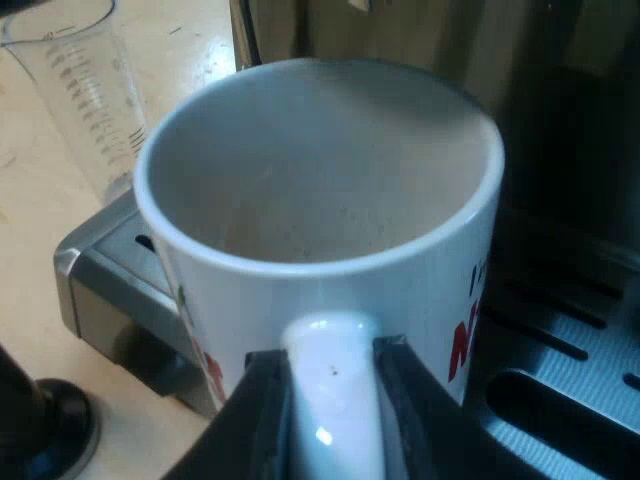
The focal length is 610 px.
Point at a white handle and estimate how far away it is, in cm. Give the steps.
Pixel: (336, 425)
Opposite edges: (293, 399), (376, 394)
Apparent size = sqrt((376 - 293)^2 + (399 - 394)^2) = 83 px
Physical size: about 1.4 cm
Depth = focal length * physical size / apparent size = 610 * 1.4 / 83 = 10.3 cm
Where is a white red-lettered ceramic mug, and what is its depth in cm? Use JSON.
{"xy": [316, 197], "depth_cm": 18.3}
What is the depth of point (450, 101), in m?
0.15
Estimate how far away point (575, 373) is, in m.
0.20
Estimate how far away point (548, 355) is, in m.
0.21
